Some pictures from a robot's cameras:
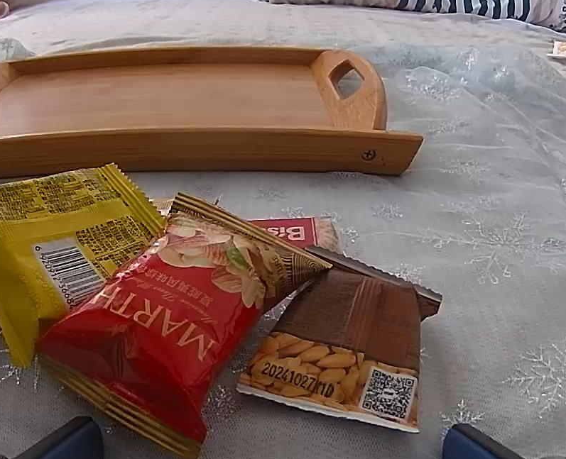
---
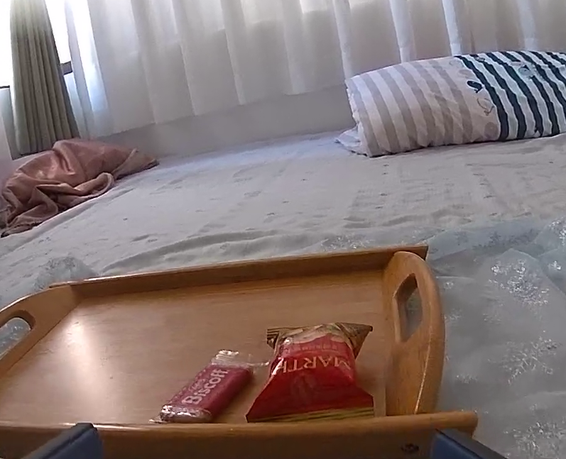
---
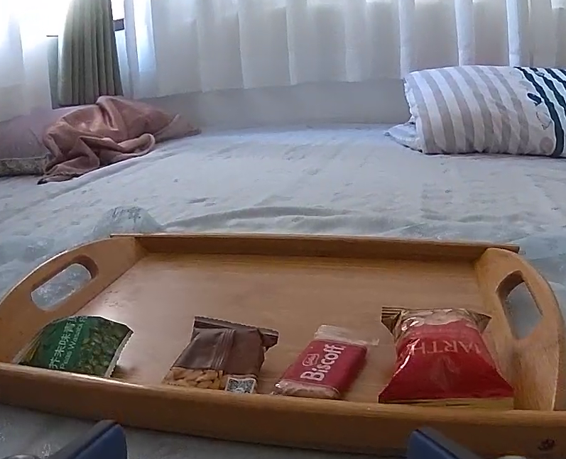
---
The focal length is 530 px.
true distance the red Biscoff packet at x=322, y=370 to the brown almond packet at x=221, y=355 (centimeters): 5
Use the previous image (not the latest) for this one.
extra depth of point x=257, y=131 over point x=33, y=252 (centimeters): 90
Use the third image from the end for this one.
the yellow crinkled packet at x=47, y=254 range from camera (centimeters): 16
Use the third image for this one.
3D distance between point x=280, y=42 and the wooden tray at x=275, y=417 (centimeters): 156
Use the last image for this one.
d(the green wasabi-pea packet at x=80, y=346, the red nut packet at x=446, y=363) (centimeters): 19
